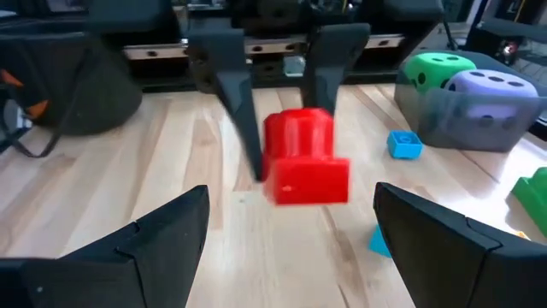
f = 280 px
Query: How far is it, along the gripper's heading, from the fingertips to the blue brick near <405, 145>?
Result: 9.0 inches.
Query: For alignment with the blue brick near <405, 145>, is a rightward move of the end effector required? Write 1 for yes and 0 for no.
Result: 1
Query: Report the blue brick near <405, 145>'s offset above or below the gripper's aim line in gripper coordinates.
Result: Down 2.3 inches.
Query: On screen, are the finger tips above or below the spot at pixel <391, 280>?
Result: Above.
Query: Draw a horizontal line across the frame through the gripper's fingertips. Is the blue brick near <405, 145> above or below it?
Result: Above.
